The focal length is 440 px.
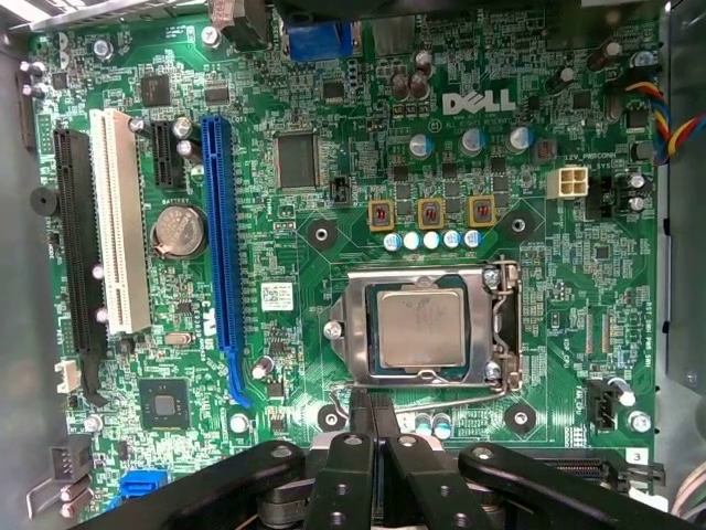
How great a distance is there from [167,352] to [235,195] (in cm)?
7.3

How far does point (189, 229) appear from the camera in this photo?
0.567ft

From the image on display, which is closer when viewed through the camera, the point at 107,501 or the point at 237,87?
the point at 237,87

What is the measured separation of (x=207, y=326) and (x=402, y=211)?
92mm

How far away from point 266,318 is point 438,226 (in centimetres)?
7.8

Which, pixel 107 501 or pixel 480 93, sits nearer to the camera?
pixel 480 93

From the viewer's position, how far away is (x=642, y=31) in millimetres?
155

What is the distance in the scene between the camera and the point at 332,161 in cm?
17.0

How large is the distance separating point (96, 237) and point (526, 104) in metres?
0.177

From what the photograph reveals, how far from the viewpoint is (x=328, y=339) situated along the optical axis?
0.177 metres

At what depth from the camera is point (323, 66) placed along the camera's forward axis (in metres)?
0.168

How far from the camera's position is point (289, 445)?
0.111 metres

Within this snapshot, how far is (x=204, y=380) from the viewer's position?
184 millimetres

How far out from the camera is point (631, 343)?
6.46 inches

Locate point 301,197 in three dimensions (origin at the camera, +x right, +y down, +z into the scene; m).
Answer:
(-0.019, -0.030, 0.173)

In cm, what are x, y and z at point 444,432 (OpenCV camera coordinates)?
(3.7, 6.2, 17.1)

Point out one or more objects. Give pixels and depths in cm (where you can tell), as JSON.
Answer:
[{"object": "wire lever", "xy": [461, 399]}, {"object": "cpu", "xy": [416, 327], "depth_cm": 16.7}, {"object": "coin battery", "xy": [179, 232], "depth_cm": 17.4}, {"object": "green motherboard", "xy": [553, 277], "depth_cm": 16.5}]
